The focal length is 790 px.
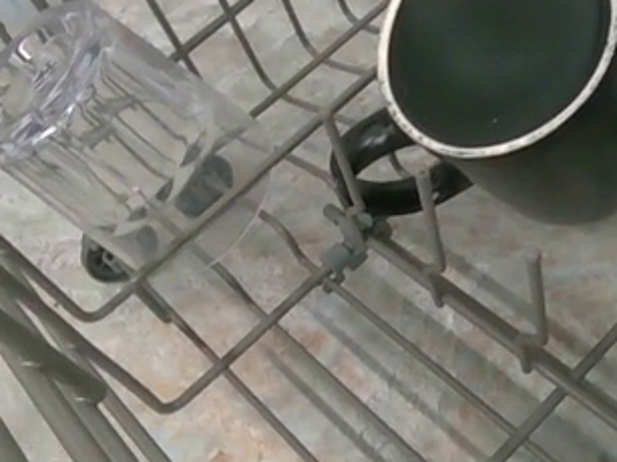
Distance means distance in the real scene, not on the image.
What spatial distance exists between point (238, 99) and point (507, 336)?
254 mm

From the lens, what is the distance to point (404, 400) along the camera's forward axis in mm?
316

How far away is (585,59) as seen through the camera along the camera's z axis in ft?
0.741

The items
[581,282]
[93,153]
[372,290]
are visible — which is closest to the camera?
[93,153]

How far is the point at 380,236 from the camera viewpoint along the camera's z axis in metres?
0.323

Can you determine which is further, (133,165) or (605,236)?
(605,236)

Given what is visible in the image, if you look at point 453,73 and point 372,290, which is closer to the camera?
point 453,73

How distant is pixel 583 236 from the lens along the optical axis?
13.15 inches

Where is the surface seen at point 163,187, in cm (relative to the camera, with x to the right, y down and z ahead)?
(-5.6, -1.7, 31.7)

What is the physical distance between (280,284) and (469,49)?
0.162 meters

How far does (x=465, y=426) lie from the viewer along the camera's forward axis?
30.0 centimetres

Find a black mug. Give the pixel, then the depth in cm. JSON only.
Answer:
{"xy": [523, 67], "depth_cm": 23.8}

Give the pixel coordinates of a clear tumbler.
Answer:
(113,127)

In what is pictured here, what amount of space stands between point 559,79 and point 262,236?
19.6 cm

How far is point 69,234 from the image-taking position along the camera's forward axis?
446 mm

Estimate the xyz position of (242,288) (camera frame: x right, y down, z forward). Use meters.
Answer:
(-0.031, 0.027, 0.377)

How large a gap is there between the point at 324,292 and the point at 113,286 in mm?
115

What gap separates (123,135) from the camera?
300 mm

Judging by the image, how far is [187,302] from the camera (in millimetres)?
387
